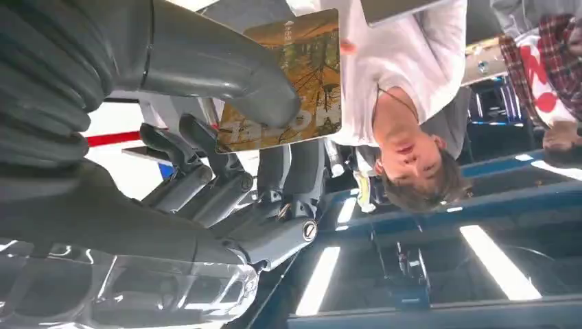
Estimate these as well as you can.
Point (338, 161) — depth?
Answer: 207.4 cm.
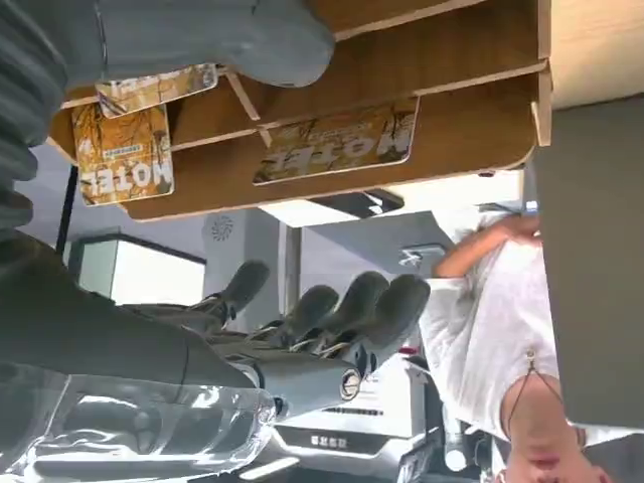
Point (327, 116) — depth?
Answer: 15.0 cm.
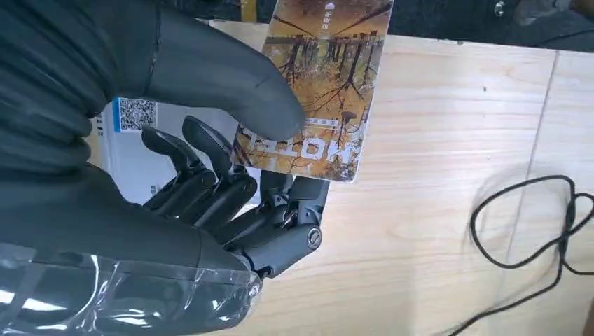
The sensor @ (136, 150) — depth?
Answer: 19.2 cm.
